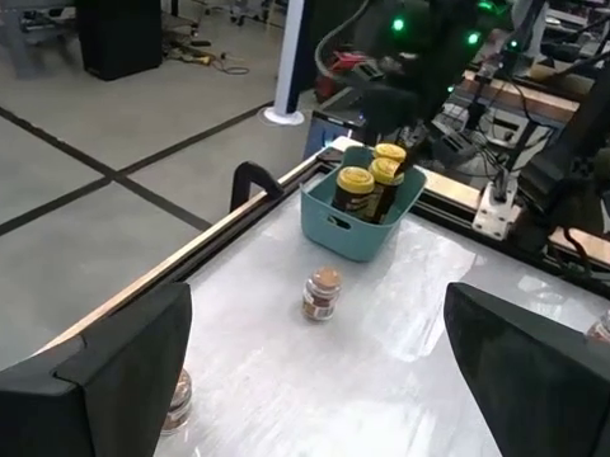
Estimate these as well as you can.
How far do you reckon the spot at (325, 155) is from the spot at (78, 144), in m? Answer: That's roughly 2.079 metres.
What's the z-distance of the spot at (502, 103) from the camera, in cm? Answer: Its depth is about 157.0 centimetres.
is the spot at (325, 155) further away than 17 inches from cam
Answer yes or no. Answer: yes
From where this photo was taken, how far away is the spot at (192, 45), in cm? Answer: Close to 404.2 centimetres.
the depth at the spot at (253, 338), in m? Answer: I'd say 0.460 metres.
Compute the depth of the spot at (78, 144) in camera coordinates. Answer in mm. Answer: It's roughly 2330 millimetres from the lens.
